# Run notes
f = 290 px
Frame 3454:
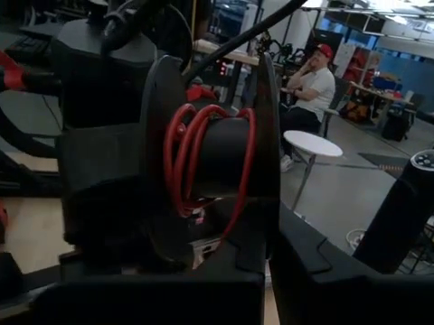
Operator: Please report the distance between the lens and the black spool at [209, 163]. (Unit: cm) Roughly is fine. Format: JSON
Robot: {"estimate_cm": 11}
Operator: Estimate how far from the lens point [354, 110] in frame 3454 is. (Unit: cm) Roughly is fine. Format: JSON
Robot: {"estimate_cm": 522}
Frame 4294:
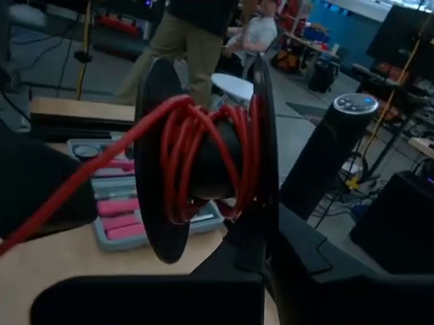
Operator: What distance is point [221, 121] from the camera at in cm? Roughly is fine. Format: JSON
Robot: {"estimate_cm": 11}
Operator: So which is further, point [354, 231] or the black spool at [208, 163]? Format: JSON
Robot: {"estimate": "point [354, 231]"}
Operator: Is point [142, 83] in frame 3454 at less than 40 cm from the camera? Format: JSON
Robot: {"estimate": true}
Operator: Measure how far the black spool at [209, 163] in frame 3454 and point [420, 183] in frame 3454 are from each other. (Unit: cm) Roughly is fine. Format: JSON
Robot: {"estimate_cm": 92}
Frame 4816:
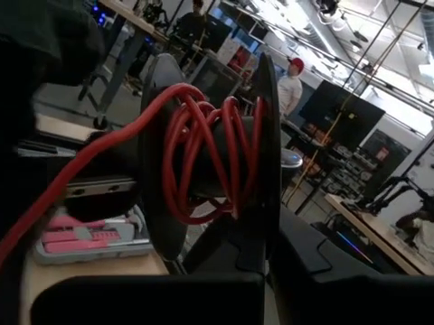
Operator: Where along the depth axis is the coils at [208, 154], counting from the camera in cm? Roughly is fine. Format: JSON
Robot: {"estimate_cm": 12}
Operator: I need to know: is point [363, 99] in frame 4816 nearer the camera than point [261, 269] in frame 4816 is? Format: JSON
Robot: {"estimate": false}
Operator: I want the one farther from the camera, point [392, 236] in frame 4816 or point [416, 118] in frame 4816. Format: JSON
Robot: {"estimate": "point [416, 118] in frame 4816"}
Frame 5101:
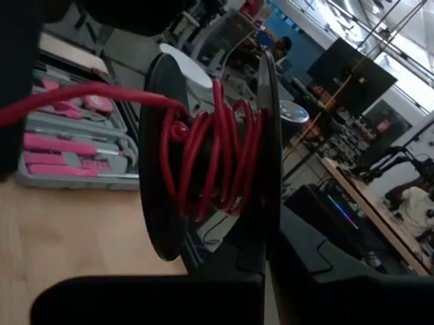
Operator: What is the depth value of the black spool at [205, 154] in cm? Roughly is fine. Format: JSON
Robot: {"estimate_cm": 11}
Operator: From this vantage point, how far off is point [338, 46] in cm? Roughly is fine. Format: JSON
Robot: {"estimate_cm": 246}
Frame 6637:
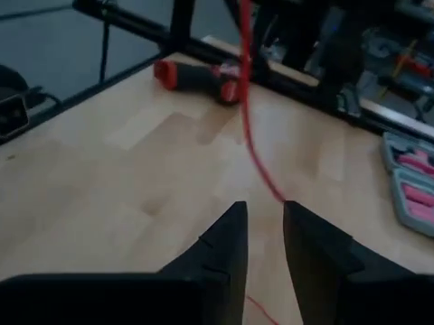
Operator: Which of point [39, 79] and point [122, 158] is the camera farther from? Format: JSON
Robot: {"estimate": "point [39, 79]"}
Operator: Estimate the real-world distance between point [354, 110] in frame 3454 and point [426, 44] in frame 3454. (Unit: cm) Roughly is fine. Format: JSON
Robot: {"estimate_cm": 147}
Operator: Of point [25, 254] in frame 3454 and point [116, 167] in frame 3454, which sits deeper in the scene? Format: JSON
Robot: {"estimate": "point [25, 254] in frame 3454"}
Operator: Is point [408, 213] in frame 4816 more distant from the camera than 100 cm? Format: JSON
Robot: {"estimate": true}
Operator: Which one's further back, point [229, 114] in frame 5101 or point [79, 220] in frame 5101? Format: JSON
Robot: {"estimate": "point [79, 220] in frame 5101"}
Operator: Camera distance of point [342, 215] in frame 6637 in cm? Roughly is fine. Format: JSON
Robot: {"estimate_cm": 40}
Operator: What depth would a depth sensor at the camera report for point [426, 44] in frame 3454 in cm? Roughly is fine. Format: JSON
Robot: {"estimate_cm": 445}
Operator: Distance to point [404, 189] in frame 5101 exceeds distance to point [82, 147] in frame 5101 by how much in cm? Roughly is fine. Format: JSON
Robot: {"estimate_cm": 234}
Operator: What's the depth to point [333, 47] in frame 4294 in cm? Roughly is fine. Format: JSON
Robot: {"estimate_cm": 501}
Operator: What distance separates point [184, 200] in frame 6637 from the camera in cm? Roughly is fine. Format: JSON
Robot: {"estimate_cm": 36}
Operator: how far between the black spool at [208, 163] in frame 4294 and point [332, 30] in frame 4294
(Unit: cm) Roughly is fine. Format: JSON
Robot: {"estimate_cm": 577}
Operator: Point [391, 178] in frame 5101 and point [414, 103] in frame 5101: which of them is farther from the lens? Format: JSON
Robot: {"estimate": "point [414, 103] in frame 5101"}
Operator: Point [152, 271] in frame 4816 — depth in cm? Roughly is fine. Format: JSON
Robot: {"estimate_cm": 52}
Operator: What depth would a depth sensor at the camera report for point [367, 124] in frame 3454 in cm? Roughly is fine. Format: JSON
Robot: {"estimate_cm": 517}
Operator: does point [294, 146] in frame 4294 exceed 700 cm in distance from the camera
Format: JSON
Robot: {"estimate": false}
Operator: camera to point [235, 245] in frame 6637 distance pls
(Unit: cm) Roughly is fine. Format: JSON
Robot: {"estimate_cm": 7}
